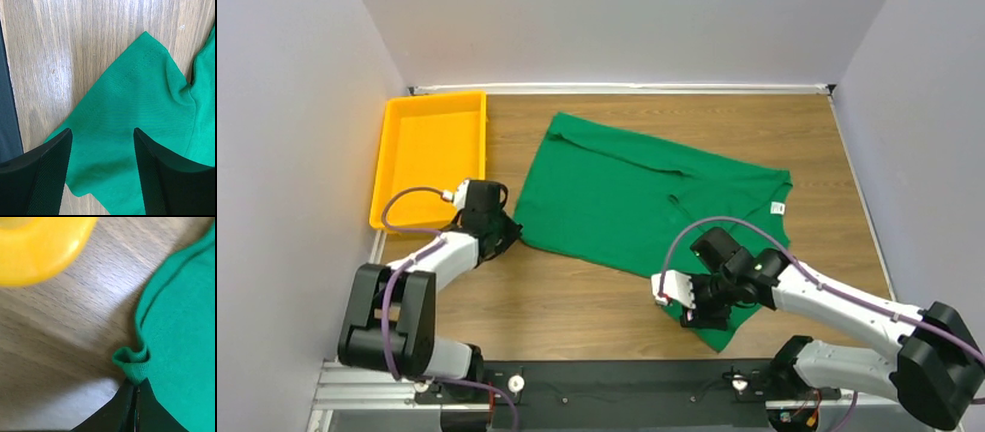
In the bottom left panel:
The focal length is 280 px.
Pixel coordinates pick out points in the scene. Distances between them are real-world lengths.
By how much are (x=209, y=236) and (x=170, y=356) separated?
69mm

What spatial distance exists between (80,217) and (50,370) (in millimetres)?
90

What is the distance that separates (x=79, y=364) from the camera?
0.478 ft

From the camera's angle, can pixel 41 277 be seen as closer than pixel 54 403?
Yes

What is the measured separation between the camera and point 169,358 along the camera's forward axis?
163 mm

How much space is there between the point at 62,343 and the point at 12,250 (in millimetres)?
79

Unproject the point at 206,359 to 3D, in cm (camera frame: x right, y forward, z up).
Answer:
(6.3, 17.2, -2.2)

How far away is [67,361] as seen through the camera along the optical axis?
0.143 meters

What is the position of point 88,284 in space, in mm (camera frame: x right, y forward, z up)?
(-9, 136, 19)

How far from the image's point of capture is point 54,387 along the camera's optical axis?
145 millimetres

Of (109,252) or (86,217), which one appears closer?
(86,217)

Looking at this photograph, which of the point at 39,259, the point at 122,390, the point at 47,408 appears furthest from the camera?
the point at 47,408

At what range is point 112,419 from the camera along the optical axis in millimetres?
87

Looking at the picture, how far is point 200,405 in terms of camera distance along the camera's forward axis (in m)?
0.181

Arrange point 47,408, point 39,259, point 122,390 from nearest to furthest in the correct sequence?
point 39,259 < point 122,390 < point 47,408

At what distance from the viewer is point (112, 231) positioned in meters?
0.133

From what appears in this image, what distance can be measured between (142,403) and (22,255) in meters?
0.064

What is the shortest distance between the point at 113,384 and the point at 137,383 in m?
0.028

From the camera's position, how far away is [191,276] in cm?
15.1

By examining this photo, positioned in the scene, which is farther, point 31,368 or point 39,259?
point 31,368

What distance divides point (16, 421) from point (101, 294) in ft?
0.249

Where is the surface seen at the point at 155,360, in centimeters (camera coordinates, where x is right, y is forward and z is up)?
(2.7, 16.0, -2.1)

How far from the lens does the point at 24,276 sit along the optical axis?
0.066 metres
